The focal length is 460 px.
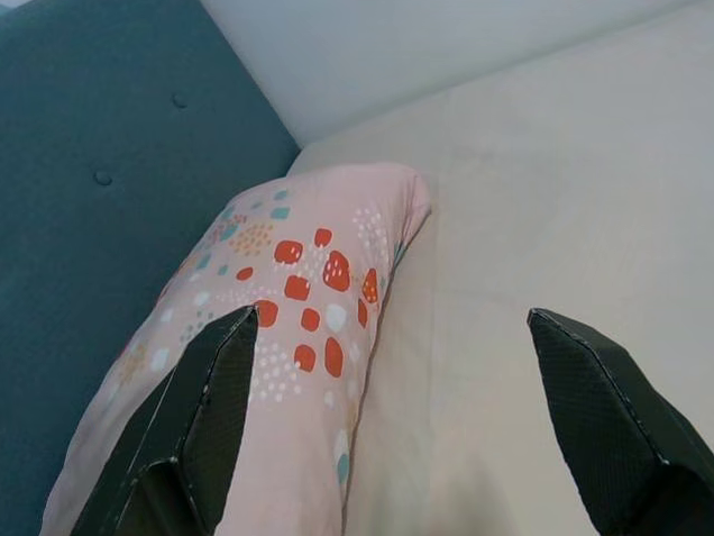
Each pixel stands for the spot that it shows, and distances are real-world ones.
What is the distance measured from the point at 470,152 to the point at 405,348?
0.333 metres

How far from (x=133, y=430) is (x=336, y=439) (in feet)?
1.196

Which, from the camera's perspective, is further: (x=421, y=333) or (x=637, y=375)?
(x=421, y=333)

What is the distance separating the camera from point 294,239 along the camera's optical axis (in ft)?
1.644

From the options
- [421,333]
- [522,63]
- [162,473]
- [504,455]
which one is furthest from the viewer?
[522,63]

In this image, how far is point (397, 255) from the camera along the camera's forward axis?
0.593m

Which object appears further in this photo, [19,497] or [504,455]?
[19,497]

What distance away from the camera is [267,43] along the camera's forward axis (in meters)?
0.886

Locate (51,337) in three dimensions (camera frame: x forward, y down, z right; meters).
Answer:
(0.550, 0.084, -0.368)

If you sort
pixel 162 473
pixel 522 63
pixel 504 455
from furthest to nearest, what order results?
pixel 522 63
pixel 504 455
pixel 162 473

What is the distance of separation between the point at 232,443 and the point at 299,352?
335 mm

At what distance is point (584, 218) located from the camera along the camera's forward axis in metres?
0.485

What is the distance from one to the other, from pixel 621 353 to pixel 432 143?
69.8cm

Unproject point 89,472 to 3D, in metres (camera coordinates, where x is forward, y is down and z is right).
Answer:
(0.413, 0.184, -0.241)

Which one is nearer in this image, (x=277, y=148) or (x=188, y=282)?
(x=188, y=282)

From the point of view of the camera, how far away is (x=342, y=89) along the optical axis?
36.39 inches

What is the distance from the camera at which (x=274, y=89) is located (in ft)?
3.144

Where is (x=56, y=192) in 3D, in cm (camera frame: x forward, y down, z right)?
(58.5, -9.7, -38.6)

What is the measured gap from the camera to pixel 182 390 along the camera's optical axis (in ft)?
0.254

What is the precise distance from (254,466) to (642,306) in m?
0.349

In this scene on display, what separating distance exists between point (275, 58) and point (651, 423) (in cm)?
96.6

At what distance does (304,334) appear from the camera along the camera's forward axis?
1.416 feet

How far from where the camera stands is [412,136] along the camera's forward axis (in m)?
0.784
